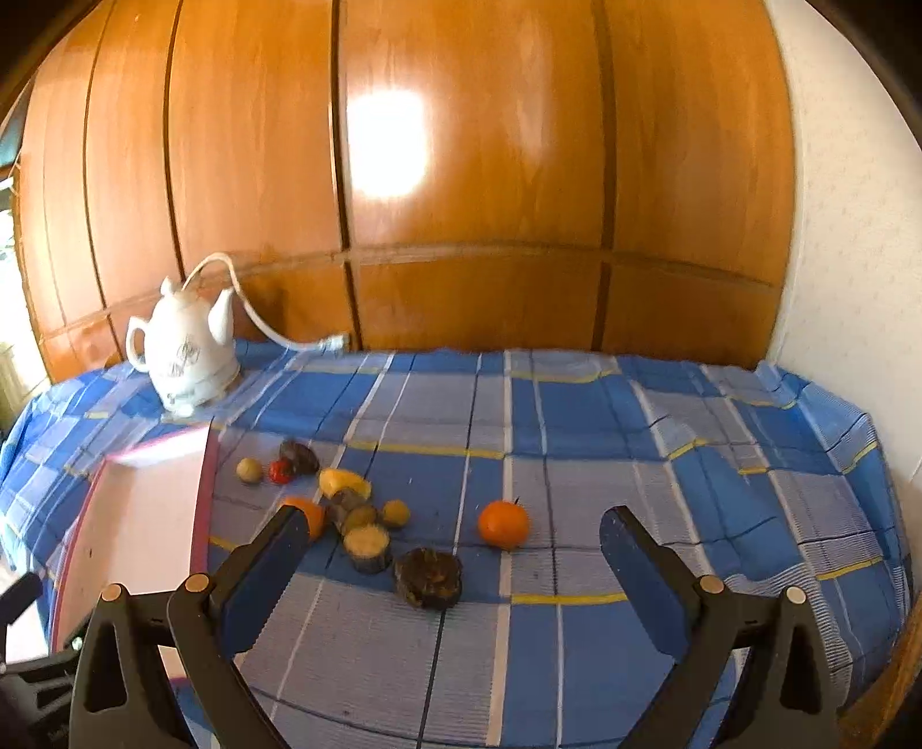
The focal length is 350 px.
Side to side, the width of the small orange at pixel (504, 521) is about 0.038 m.
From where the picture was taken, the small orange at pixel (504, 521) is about 0.247 m away.
